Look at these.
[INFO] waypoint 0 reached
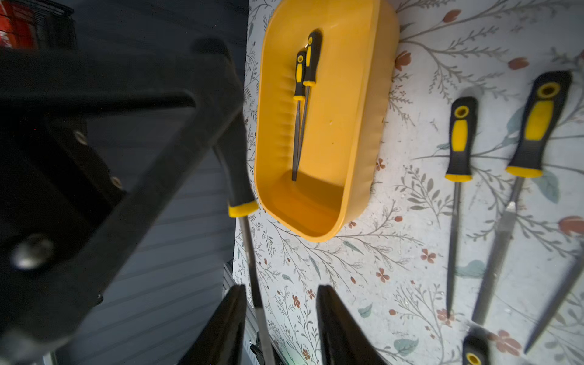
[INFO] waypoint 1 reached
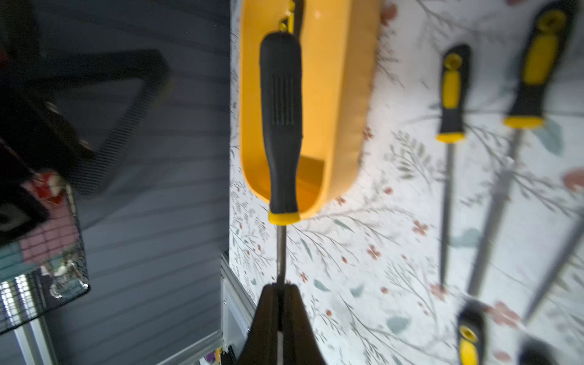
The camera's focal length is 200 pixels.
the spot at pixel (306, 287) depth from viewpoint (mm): 308
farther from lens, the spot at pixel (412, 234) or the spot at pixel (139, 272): spot at pixel (139, 272)
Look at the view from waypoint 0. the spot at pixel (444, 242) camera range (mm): 182
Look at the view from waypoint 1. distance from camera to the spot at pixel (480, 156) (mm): 143
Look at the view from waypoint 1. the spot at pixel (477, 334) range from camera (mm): 142
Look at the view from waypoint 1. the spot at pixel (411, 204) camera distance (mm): 181
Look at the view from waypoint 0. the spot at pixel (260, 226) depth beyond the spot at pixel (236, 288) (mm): 344
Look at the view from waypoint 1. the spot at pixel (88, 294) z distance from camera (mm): 429
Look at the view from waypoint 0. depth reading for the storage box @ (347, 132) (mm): 255
